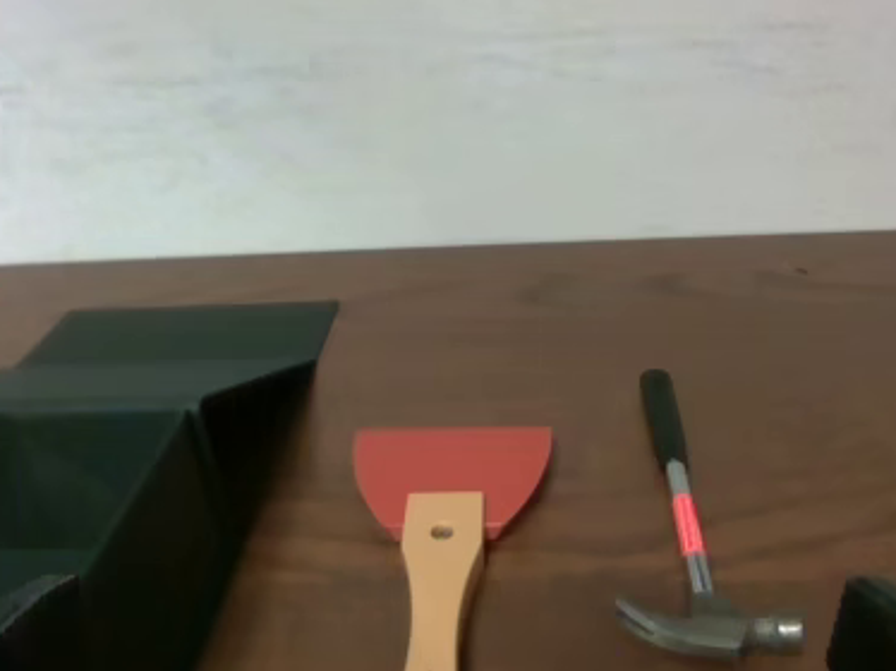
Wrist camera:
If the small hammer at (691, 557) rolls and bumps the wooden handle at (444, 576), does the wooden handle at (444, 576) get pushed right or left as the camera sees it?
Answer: left
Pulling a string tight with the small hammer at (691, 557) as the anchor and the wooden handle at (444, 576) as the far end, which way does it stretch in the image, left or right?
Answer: left
